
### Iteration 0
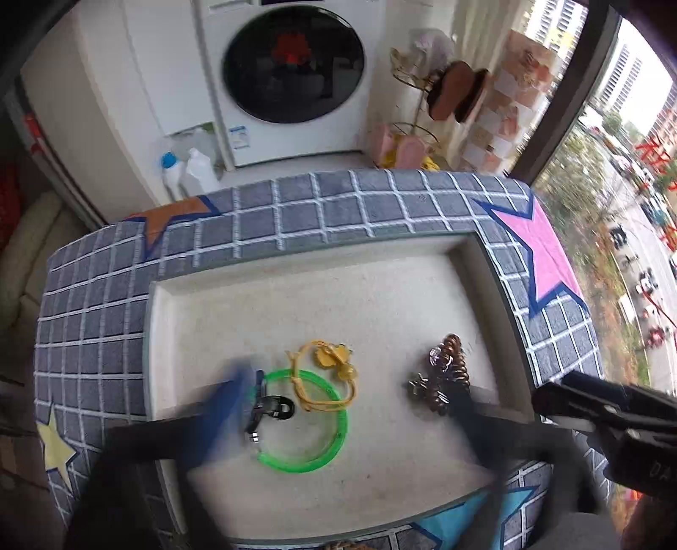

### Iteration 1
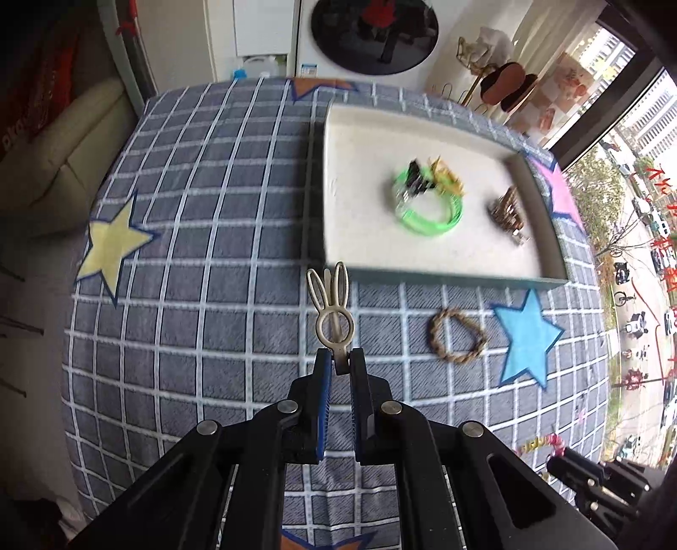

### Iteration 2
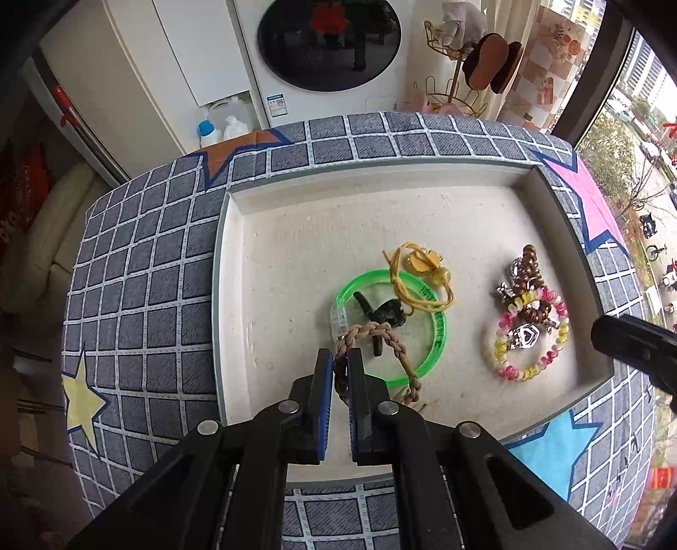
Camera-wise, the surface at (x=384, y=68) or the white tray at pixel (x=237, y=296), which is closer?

The white tray at pixel (x=237, y=296)

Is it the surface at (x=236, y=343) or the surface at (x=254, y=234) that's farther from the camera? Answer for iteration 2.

The surface at (x=254, y=234)

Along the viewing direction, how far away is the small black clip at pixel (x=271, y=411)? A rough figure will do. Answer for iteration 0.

Approximately 15 centimetres

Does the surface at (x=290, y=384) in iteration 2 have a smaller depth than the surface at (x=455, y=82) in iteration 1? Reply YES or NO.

YES

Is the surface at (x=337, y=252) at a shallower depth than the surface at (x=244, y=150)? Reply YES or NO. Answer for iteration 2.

YES

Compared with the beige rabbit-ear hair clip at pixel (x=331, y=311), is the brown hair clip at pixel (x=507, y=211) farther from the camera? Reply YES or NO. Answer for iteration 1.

YES

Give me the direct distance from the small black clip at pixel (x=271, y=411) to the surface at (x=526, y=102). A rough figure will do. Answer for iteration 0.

Approximately 82 centimetres

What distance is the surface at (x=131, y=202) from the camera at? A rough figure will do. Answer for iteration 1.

Approximately 22 centimetres

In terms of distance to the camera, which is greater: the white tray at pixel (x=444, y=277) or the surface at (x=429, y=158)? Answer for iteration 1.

The surface at (x=429, y=158)

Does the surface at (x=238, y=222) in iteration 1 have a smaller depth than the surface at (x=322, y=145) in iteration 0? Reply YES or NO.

YES

